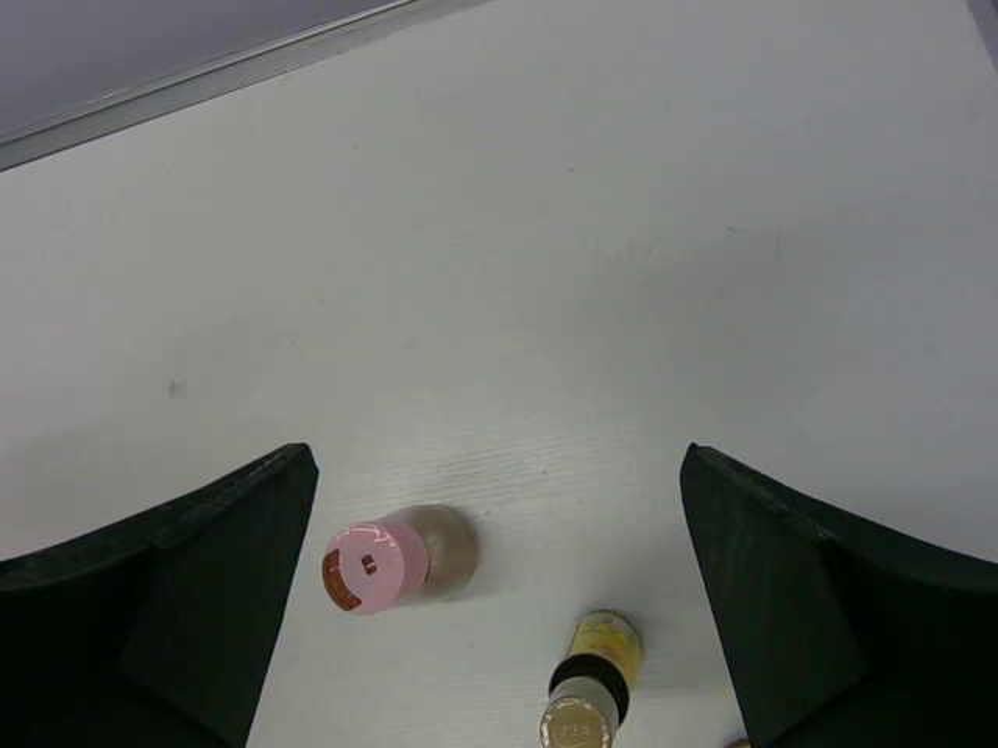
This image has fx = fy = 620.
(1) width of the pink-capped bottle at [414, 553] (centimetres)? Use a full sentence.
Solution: The pink-capped bottle at [414, 553] measures 4.6 cm across.
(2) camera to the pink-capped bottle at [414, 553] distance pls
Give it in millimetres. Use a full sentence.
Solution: In camera coordinates, the pink-capped bottle at [414, 553] has a depth of 323 mm.
